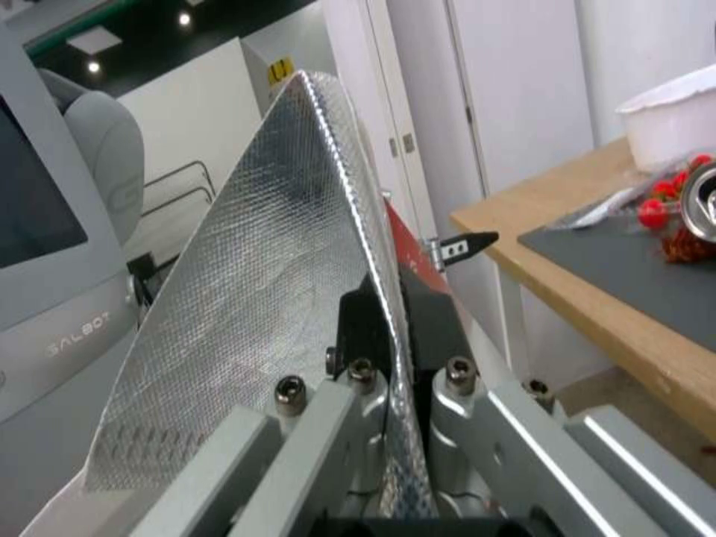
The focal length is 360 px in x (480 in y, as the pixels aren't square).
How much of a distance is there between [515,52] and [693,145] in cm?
75.6

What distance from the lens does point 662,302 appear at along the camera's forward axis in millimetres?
319

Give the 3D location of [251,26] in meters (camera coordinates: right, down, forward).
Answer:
(-1.350, -2.317, 4.503)

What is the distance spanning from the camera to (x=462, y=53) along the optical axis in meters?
1.142

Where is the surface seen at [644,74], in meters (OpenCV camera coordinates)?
(0.813, -0.420, 1.011)

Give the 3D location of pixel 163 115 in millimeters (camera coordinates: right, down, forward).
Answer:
(-1554, -933, 2843)

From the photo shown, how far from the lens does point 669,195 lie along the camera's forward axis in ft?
1.465

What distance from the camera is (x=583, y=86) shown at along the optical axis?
1.196m

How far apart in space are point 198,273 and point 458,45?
117.9 cm

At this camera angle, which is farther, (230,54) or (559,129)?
(230,54)

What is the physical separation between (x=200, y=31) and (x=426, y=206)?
4418 millimetres

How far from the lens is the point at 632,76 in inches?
41.50

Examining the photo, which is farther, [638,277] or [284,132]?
[638,277]

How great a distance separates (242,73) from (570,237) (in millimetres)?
2901

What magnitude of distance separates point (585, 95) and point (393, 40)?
2.242 feet

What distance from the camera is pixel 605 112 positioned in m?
1.198

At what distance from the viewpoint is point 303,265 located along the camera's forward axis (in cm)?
16.7

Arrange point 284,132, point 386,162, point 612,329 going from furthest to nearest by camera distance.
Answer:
1. point 386,162
2. point 612,329
3. point 284,132

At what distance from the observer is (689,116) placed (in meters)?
0.502

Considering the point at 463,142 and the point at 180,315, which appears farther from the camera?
the point at 463,142

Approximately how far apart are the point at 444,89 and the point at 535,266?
81.6 centimetres

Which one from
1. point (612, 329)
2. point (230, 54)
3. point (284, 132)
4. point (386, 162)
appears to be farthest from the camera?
point (230, 54)

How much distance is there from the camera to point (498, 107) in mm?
1184
